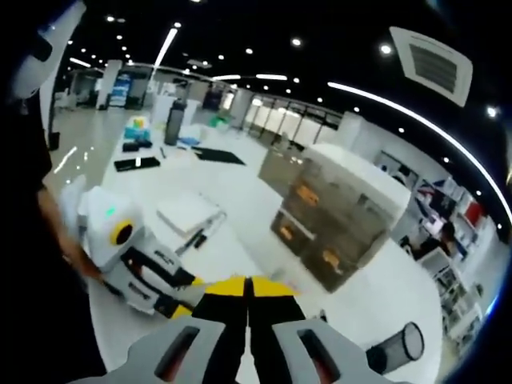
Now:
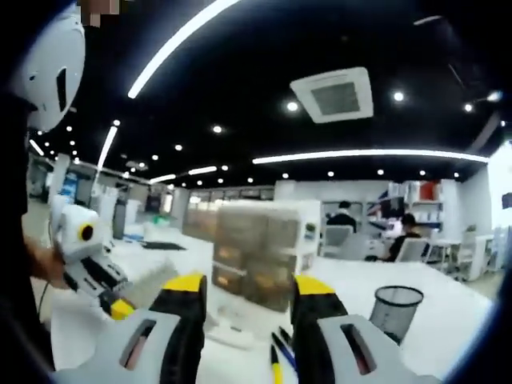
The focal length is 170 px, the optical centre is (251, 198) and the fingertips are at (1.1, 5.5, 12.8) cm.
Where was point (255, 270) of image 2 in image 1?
[327, 240]
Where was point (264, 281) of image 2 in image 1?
[332, 257]
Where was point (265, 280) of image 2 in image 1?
[333, 257]
